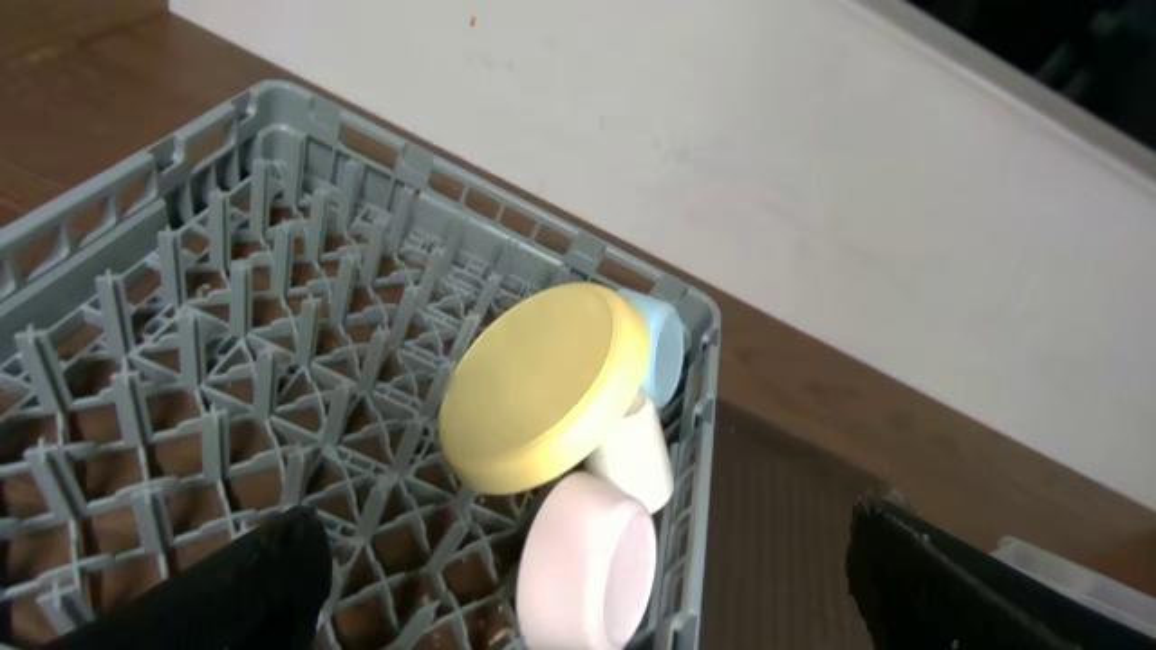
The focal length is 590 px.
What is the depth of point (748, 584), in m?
0.520
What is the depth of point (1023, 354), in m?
0.788
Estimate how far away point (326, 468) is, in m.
0.431
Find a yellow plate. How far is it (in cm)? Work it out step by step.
Location: (551, 369)
Opposite edges: (462, 478), (620, 297)
Apparent size = √((620 − 462)² + (478 − 297)²) = 240 px
Actual size ≈ 16.8 cm
Depth = focal length × actual size / apparent size = 590 × 16.8 / 240 = 41.3 cm
